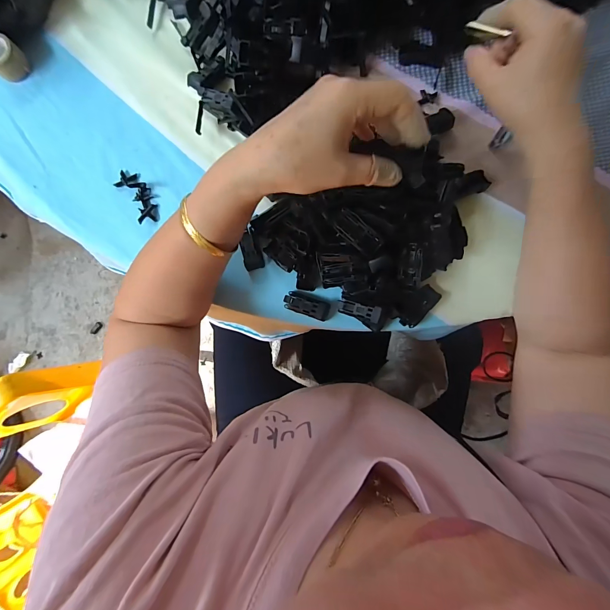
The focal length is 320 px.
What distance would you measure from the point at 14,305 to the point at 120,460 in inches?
60.14

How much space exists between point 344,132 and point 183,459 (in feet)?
0.765

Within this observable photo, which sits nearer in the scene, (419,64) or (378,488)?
(378,488)

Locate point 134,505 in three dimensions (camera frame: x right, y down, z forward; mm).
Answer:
(-93, 110, 173)

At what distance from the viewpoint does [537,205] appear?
275 millimetres

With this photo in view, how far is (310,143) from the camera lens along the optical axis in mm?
196

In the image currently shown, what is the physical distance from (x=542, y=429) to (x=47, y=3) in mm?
670

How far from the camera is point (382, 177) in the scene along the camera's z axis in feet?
0.749

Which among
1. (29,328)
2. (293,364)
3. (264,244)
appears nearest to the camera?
(264,244)

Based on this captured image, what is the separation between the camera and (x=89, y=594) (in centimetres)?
14.6

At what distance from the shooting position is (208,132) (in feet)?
1.144

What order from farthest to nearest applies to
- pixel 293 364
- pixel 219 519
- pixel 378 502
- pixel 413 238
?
pixel 293 364 > pixel 413 238 > pixel 378 502 > pixel 219 519

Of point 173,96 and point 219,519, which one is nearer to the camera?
point 219,519

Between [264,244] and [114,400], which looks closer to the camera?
[114,400]

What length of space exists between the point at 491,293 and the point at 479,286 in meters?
0.014

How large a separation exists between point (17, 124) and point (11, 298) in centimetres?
128.2

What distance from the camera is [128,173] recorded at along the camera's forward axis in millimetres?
356

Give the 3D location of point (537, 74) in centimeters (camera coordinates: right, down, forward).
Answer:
(17.8, -17.6, 24.2)

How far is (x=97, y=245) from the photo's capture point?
1.164ft

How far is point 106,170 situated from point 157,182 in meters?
0.059

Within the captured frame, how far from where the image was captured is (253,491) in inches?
7.93

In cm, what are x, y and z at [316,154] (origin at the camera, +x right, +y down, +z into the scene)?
(0.8, -9.5, 20.0)

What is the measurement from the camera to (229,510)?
18.6 centimetres
